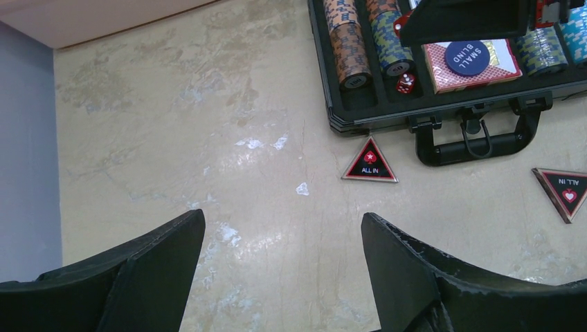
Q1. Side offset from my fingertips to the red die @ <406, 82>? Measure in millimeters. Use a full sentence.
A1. To be in line with the red die @ <406, 82>, the fingertips should slide 135 mm to the right.

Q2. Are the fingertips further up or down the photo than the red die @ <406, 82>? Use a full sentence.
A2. The fingertips are further down in the photo.

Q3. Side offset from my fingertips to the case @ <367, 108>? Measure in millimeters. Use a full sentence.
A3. To be in line with the case @ <367, 108>, the fingertips should slide 89 mm to the right.

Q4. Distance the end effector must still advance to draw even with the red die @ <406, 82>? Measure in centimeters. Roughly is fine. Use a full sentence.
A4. The along-axis distance from the fingertips to the red die @ <406, 82> works out to 23 cm.

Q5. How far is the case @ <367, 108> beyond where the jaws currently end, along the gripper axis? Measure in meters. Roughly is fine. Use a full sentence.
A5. Along the tool axis, the case @ <367, 108> sits beyond the tool tip by 0.20 m.

